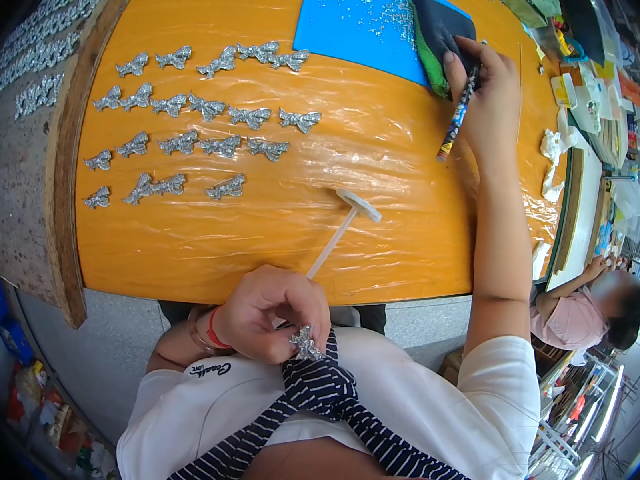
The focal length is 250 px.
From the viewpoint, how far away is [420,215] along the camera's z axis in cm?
23.3

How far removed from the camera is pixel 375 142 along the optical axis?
19.8 cm

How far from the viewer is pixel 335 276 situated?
23.0 centimetres

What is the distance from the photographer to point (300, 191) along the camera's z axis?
0.645 ft

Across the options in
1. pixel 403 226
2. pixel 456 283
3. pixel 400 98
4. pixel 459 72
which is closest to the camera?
pixel 459 72

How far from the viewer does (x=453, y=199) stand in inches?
9.34

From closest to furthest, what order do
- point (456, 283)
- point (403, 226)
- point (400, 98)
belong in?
point (400, 98) → point (403, 226) → point (456, 283)

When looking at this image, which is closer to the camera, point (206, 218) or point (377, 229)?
point (206, 218)

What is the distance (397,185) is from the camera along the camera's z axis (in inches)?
8.51

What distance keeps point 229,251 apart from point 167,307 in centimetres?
33.8

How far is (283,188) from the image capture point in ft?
0.632

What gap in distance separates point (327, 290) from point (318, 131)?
0.472 feet

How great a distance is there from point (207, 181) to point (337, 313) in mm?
284

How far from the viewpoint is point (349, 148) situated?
0.194m

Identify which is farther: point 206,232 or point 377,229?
point 377,229

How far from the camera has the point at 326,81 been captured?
6.75 inches

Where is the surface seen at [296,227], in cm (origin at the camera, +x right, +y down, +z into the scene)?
(-1.9, -1.1, 20.5)

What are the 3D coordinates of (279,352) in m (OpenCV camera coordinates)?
(-0.024, 0.067, 0.134)

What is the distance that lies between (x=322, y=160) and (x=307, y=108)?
0.150 ft

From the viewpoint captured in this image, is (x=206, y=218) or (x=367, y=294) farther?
(x=367, y=294)

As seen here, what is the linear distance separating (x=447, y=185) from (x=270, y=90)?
0.195 meters

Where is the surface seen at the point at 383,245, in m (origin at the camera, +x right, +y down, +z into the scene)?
(0.062, 0.006, 0.233)

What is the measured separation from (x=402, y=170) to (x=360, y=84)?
87 mm
